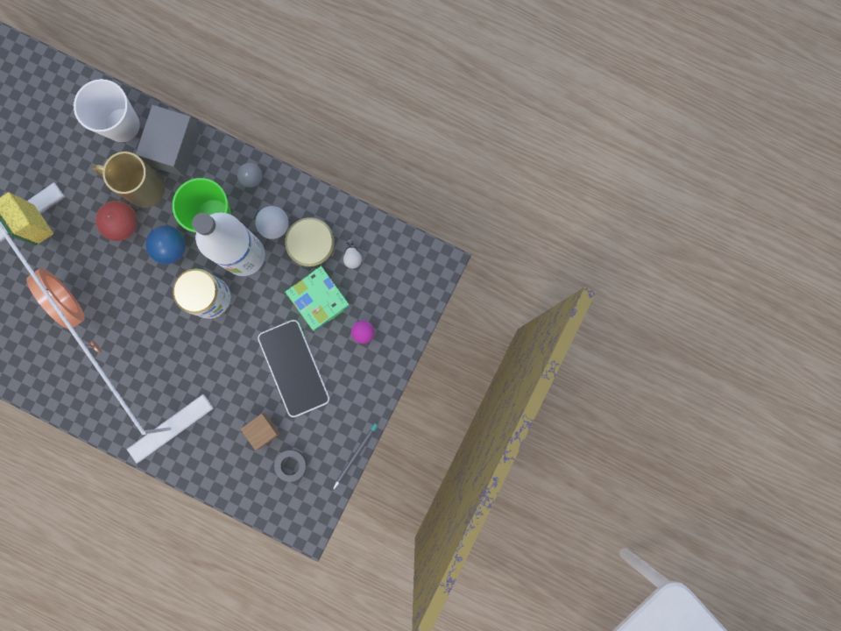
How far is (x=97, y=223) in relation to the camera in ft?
5.085

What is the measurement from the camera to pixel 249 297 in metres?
1.593

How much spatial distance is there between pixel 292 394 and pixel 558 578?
114.7cm

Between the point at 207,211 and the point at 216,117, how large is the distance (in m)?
0.974

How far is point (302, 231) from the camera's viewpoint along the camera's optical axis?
1.567 meters

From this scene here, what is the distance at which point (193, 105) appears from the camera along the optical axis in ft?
8.176

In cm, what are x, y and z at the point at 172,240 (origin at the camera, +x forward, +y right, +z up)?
(154.0, -42.1, 12.7)

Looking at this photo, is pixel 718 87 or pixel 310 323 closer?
pixel 310 323

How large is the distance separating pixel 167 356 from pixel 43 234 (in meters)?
0.290

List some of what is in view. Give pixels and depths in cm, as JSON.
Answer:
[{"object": "can", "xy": [310, 243], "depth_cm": 156.6}, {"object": "bulb", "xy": [351, 256], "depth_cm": 156.7}]

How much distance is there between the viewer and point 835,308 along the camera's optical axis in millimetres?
2447

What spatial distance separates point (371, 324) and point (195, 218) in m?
0.386

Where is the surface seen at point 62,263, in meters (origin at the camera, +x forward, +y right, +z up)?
(1.598, -0.630, 0.092)

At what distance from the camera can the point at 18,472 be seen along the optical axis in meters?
2.409

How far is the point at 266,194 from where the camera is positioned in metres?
1.608

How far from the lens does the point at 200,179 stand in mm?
1509

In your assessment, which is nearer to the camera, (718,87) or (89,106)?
(89,106)

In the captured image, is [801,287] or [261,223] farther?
[801,287]
